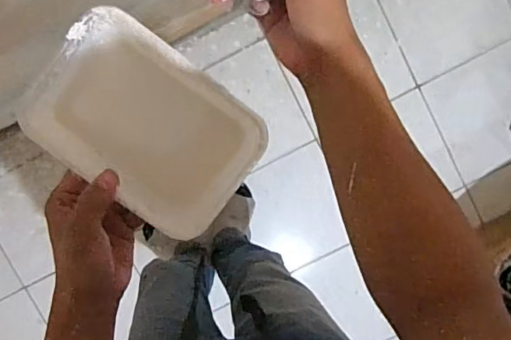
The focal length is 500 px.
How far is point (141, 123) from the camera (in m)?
0.38
